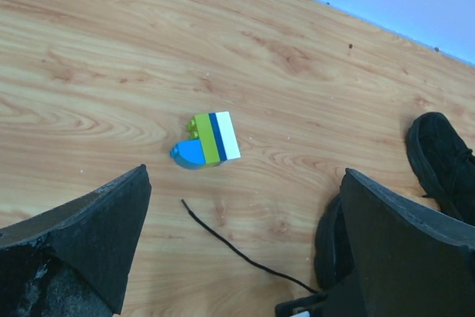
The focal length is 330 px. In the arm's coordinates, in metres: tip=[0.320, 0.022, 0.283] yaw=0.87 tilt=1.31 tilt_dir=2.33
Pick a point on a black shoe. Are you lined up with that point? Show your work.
Black shoe: at (333, 257)
Where the gripper would land if lowered straight down: (152, 235)
Offset right in the picture ≈ 0.230 m
Offset up in the picture ≈ -0.019 m
Picture right, in the arm's axes = (cos(yaw), sin(yaw)) = (cos(0.87), sin(0.87)) = (0.645, 0.764)
Picture up, in the arm's axes = (-sin(yaw), cos(yaw)) = (-0.764, 0.645)
Move = offset right * picture right + offset up * picture up = 0.230 * (0.645, 0.764) + (-0.019) * (-0.764, 0.645) = (0.163, 0.163) m
Target = tip + move = (0.320, 0.022) + (0.163, 0.163) = (0.483, 0.185) m
Length of the move = sqrt(0.163^2 + 0.163^2) = 0.231 m
Lined up (within 0.02 m)? 0.231 >= 0.02, so no
